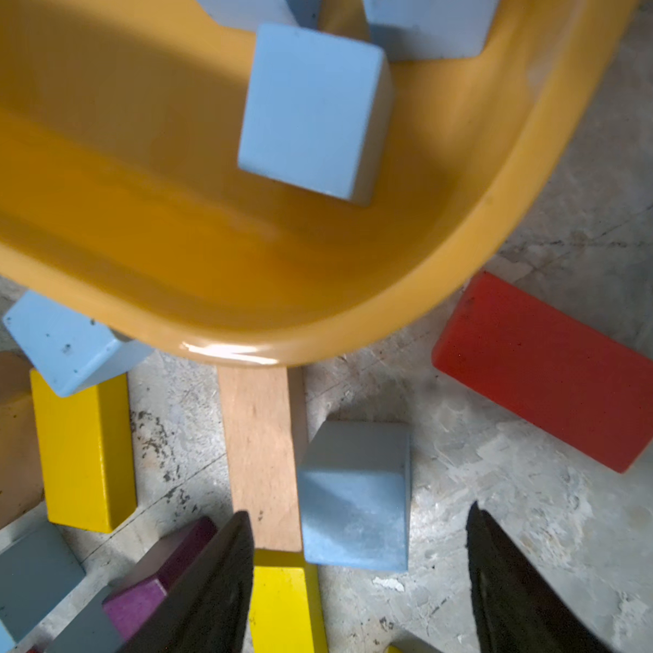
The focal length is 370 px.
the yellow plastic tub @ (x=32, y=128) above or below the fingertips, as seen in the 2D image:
above
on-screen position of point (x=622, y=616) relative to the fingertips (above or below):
below
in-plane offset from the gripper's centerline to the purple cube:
70 mm left; 41 mm down
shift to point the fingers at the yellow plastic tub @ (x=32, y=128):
110 mm left; 87 mm up
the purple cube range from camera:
121 mm
